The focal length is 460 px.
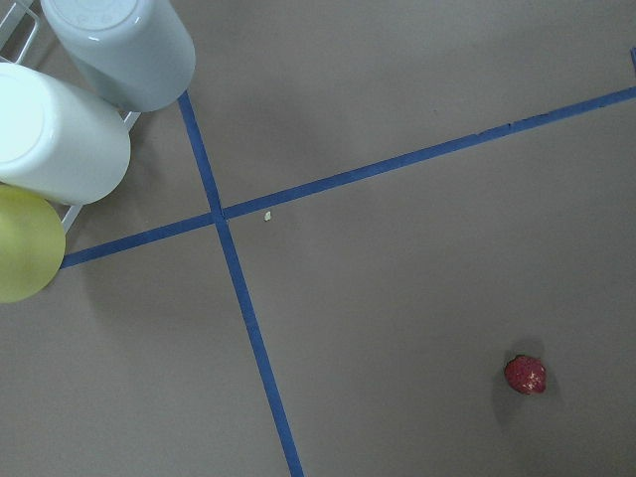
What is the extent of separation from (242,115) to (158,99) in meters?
0.098

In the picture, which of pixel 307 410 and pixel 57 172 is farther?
pixel 307 410

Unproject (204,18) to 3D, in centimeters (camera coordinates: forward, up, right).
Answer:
(39.8, 19.2, -9.8)

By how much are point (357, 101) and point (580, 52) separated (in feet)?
0.692

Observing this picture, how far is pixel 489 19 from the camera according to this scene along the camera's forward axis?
16.31 inches

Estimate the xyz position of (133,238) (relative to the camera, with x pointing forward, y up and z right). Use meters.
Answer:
(0.383, 0.003, -0.153)

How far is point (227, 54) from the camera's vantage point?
397mm

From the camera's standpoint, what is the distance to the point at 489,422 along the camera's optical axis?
0.391 meters

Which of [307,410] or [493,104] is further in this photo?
[493,104]

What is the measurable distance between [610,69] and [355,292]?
0.310 metres

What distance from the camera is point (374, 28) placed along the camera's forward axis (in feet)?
1.335

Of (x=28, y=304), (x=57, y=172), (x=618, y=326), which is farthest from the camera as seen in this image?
(x=618, y=326)

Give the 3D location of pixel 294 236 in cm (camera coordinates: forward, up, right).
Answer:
(39.1, 0.4, -2.0)

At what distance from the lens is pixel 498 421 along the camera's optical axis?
1.286 ft

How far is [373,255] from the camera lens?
39.4cm

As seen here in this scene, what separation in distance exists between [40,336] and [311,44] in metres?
0.333

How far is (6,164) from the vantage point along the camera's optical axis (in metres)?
0.231

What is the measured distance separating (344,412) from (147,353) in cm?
16.9

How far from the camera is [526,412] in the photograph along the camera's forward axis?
39.4 cm

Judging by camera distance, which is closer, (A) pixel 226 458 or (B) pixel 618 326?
(A) pixel 226 458

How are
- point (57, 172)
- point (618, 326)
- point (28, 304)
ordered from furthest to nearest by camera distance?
point (618, 326) → point (28, 304) → point (57, 172)

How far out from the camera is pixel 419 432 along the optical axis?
15.25 inches

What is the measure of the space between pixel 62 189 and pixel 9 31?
20.8 centimetres
